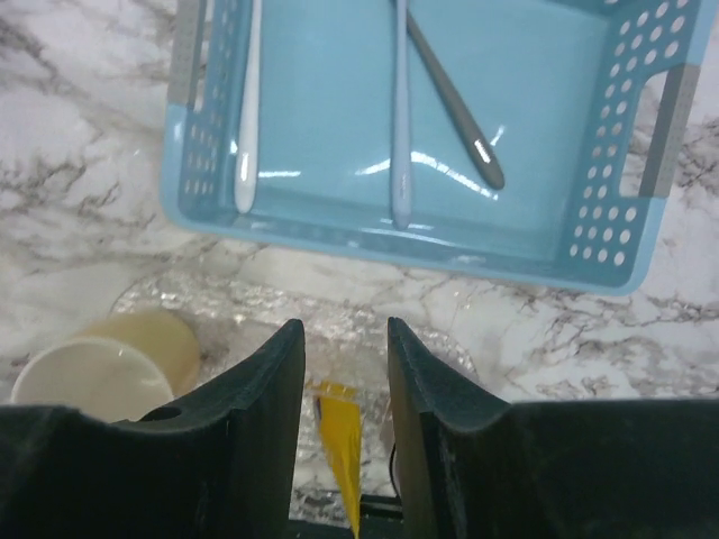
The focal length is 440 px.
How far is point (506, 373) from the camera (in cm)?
36.9
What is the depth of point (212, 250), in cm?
32.4
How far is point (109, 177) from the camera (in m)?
0.307
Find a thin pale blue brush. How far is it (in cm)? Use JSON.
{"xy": [399, 113], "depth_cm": 31.8}
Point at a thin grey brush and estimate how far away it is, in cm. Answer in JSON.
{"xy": [449, 84], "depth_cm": 31.5}
